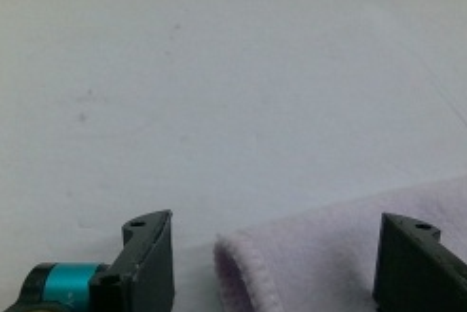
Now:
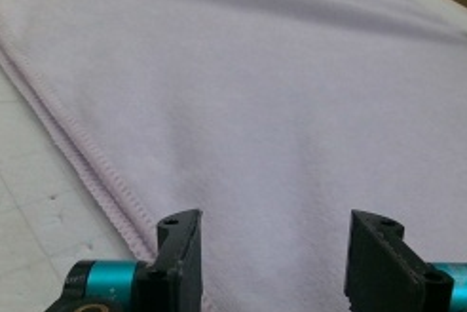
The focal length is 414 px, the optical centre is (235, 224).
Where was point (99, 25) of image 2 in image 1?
[372, 165]
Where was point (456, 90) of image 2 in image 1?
out of view
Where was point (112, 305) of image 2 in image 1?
on the gripper
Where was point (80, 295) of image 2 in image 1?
on the gripper
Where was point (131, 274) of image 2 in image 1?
on the gripper
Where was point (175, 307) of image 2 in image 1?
on the gripper
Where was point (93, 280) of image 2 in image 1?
on the gripper
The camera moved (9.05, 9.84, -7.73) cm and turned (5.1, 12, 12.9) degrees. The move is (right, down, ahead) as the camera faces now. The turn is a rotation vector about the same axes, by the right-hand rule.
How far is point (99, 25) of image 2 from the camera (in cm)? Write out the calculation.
Match in image 1: (372, 165)
Lens distortion: small
Corrected for the turn = (372, 165) rotated by (-5.1, -12, -12.9) degrees = (269, 186)
Shift in x = 269 − 99 = 170 px
Pixels from centre = 269 − 235 = 34 px
Depth = (focal length × move right − pixels from centre × move ahead) ÷ shift = (414 × 9.05 − 34 × (-7.73)) ÷ 170 = (3746.7 − (-262.82)) ÷ 170 = 4009.52 ÷ 170 = 23.6 cm
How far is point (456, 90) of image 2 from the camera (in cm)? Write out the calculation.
Match in image 1: out of view, so can't triangulate
Estimated depth ≈ 29.5 cm
